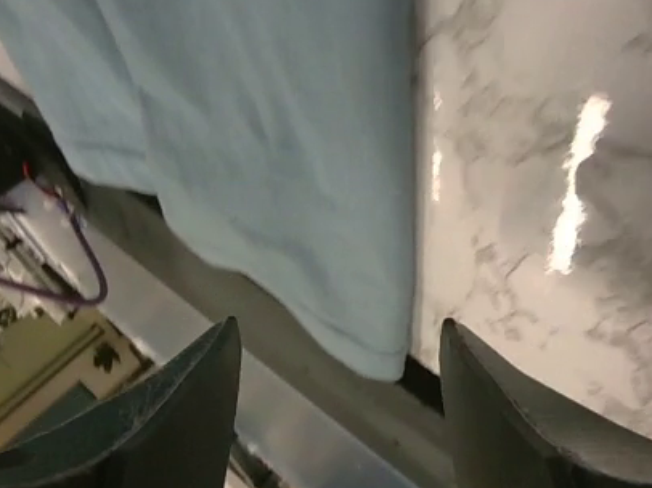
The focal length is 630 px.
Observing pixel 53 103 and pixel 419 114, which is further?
pixel 53 103

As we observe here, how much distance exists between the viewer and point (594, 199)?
129mm

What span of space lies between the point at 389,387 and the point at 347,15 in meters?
0.197

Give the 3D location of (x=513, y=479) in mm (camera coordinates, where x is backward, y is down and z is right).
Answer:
(-86, 33, 26)

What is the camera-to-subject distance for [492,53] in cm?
12.2

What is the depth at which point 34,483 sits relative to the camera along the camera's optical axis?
0.180 ft

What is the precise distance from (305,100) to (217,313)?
0.909ft

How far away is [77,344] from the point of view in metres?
6.418

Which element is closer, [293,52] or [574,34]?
[574,34]

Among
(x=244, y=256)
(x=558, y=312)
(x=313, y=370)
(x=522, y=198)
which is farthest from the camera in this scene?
(x=313, y=370)

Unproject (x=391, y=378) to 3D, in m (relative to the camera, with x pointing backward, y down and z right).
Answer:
(-0.253, 0.054, 0.026)

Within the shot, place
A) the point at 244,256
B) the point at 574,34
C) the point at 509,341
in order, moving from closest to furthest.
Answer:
the point at 574,34
the point at 509,341
the point at 244,256

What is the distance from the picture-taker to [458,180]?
15.7 centimetres

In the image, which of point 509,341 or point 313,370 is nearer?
point 509,341

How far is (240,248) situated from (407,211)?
92 mm

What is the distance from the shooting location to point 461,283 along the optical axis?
190 millimetres

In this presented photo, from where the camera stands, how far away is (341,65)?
15.8 centimetres

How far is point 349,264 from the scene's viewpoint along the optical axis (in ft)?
0.704

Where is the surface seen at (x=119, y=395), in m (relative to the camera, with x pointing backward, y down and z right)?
(-0.099, 0.024, -0.032)

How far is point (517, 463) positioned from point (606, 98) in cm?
6.7

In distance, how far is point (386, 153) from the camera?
6.63 inches

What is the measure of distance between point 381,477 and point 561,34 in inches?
14.42

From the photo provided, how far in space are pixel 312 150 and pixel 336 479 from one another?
1.396 ft
